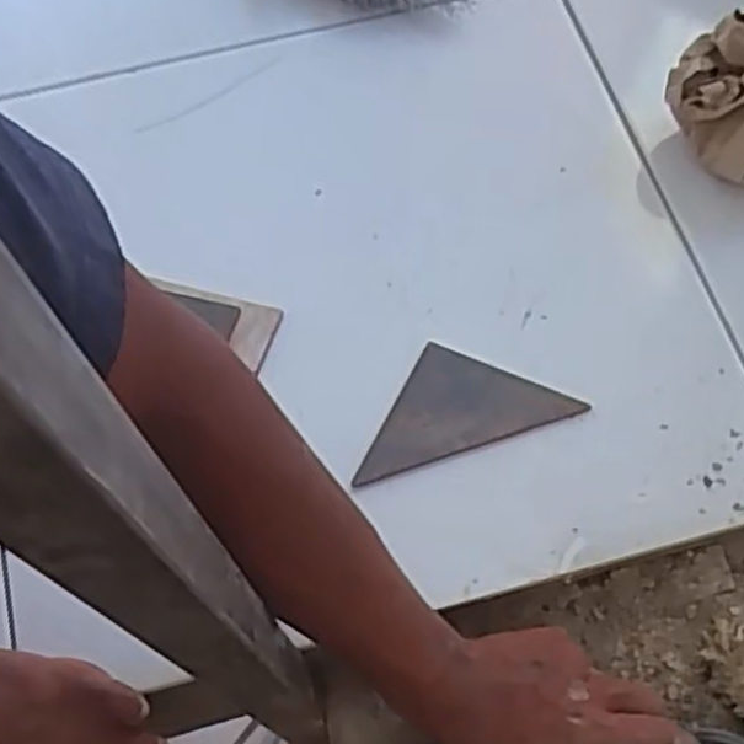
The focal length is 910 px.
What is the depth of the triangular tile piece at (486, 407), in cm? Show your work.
Endpoints: (353, 483), (587, 404)
Physical size ≈ 16.3 cm
Size in pixels = √((587 − 353)² + (483 − 404)²) = 247 px
Depth = focal length × physical size ÷ size in pixels = 910 × 16.3 ÷ 247 = 60.1 cm
